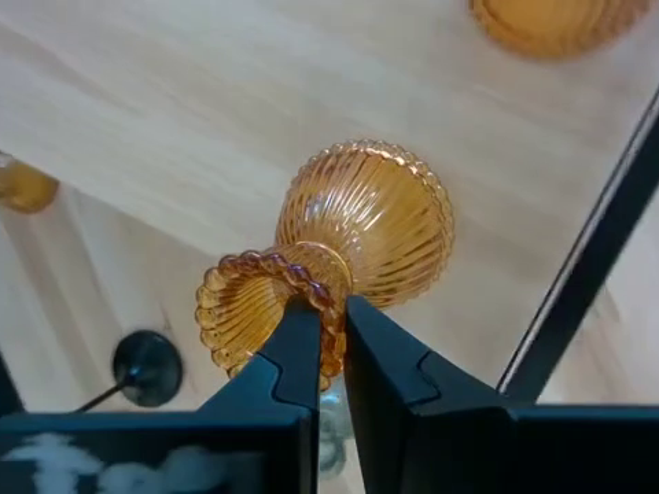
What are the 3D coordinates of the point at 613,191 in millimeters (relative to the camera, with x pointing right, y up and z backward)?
(106, 21, -176)

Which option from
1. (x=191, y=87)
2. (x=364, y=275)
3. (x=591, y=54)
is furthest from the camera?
(x=191, y=87)

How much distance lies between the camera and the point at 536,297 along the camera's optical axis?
18.6cm

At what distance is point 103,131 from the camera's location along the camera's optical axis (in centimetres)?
21.7

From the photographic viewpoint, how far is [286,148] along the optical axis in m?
0.20

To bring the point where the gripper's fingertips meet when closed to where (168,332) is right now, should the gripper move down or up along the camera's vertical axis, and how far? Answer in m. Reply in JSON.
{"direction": "down", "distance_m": 0.058}

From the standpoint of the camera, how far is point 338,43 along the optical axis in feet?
0.64

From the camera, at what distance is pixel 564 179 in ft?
0.59

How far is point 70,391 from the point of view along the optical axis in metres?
0.41

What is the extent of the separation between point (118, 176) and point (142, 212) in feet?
0.07

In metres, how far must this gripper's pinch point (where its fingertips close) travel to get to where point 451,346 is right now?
0.10

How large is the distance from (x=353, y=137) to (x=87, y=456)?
0.593ft

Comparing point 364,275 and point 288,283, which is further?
point 364,275

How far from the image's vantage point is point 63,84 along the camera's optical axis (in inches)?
8.55

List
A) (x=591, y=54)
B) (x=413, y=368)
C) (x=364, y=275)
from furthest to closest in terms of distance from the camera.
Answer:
1. (x=591, y=54)
2. (x=364, y=275)
3. (x=413, y=368)

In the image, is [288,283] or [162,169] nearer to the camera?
[288,283]

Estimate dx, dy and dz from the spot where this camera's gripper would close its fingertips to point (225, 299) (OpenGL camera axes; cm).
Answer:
(-3.0, 0.4, -0.9)

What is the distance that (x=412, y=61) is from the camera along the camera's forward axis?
0.628 feet

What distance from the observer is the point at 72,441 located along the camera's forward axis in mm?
32

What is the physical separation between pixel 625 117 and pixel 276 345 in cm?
16.6

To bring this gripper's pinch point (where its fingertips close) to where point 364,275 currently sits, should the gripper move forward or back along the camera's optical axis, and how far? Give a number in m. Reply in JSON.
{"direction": "forward", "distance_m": 0.019}

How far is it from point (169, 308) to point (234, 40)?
0.840 feet

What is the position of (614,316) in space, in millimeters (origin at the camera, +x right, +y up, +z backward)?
(198, -48, -326)

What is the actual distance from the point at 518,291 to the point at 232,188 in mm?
132

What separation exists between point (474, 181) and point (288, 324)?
0.419 feet

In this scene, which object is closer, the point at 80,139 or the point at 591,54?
the point at 591,54

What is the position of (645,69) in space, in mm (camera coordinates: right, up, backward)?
(115, 65, -171)
